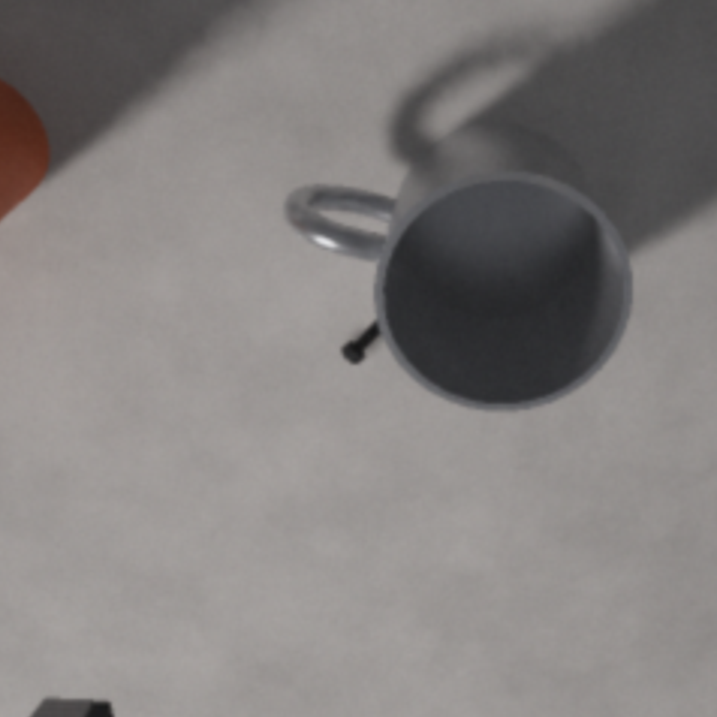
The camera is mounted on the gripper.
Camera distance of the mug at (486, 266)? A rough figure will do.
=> 34 centimeters.
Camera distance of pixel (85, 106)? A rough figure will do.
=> 33 centimeters.
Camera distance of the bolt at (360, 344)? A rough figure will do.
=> 36 centimeters.
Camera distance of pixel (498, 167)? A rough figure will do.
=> 25 centimeters.
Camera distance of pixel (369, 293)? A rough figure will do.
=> 35 centimeters.
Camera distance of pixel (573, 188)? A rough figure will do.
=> 25 centimeters.
